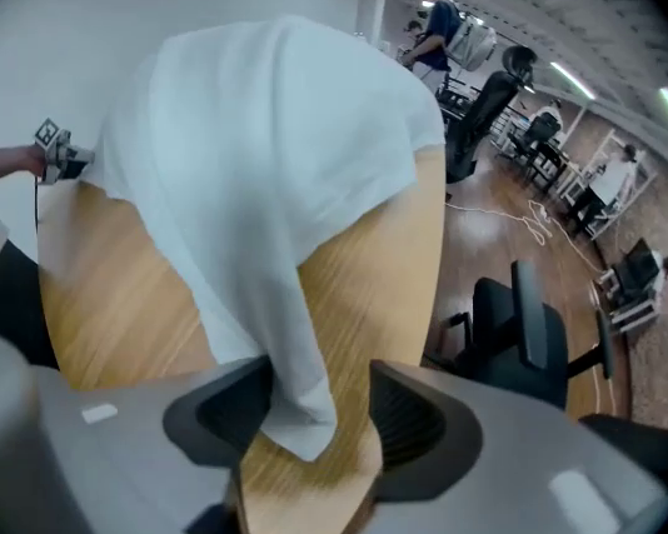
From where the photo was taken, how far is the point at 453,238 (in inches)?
51.35

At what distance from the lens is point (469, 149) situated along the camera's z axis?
3.048 ft

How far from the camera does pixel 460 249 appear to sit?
4.152ft

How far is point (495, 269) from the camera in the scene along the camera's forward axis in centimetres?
124.5

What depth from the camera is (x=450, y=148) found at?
91.8 centimetres

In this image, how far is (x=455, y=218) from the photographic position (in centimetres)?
141.9

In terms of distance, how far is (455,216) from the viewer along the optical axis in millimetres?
1423

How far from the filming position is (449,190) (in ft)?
5.223

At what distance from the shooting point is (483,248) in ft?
4.340
